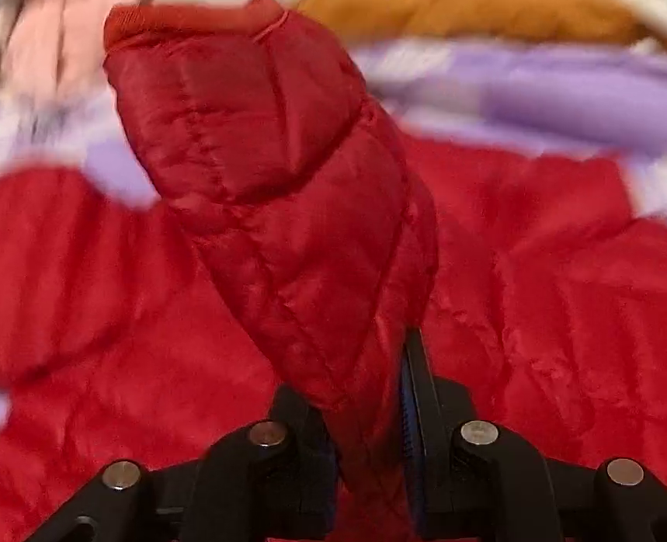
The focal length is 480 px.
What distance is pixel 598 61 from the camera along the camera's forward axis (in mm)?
323

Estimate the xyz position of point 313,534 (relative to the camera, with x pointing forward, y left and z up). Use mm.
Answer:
(71, 4, -44)

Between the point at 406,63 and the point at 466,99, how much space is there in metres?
0.061

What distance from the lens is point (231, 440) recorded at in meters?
0.077

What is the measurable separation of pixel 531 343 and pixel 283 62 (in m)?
0.190

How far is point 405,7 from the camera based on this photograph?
14.21 inches

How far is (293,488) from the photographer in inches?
2.92

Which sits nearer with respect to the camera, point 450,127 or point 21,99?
point 450,127

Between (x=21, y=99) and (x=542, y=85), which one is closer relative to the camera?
(x=542, y=85)

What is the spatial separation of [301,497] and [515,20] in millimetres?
394

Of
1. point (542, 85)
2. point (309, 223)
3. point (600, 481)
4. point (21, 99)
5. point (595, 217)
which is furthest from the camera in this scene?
point (21, 99)

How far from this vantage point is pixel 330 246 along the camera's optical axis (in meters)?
0.088

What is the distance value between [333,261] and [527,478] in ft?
0.166

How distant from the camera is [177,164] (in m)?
0.071

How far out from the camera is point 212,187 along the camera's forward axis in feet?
0.240

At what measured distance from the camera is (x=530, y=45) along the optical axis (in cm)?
34.6

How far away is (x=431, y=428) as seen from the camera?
8.0 centimetres

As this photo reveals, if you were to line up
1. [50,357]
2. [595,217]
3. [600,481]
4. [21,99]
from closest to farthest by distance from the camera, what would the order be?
[600,481] → [50,357] → [595,217] → [21,99]

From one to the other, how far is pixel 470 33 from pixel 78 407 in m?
0.399

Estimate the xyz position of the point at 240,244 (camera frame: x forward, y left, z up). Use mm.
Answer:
(76, 15, 4)

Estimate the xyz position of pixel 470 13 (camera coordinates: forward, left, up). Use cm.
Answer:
(34.9, -11.4, 21.6)

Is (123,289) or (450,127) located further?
(450,127)
